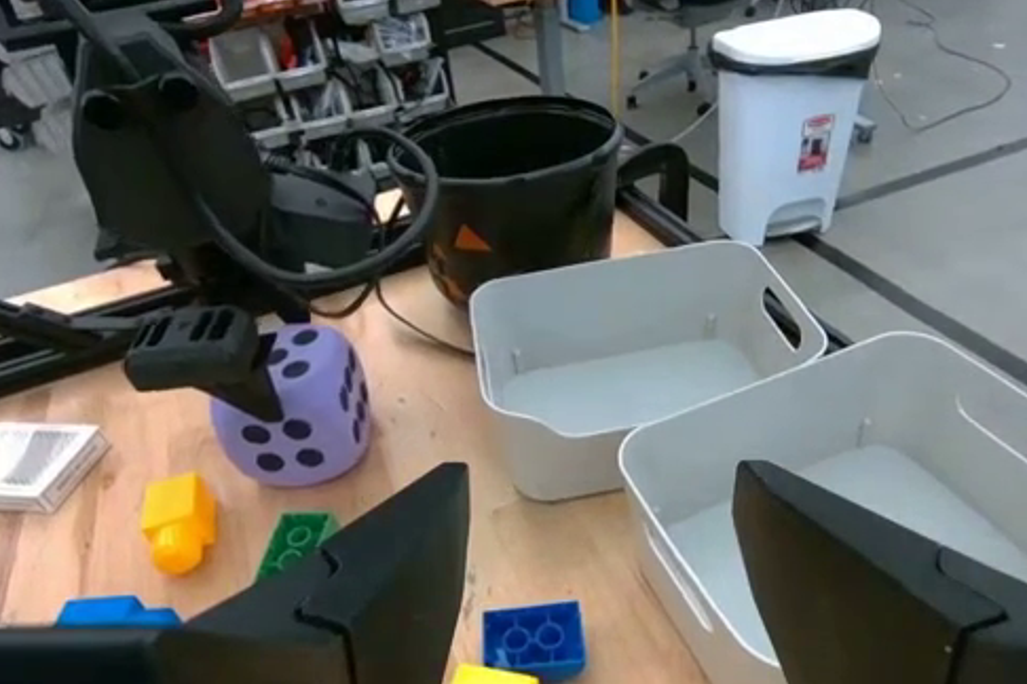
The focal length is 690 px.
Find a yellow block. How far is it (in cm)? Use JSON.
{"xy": [180, 503], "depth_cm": 40.3}
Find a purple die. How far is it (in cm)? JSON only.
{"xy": [292, 452], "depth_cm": 42.0}
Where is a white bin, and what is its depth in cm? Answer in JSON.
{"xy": [894, 421], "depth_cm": 39.6}
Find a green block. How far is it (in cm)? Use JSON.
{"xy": [303, 528], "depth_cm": 39.0}
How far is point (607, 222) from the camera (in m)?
0.525
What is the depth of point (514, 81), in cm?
343.7
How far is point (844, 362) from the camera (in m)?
0.366
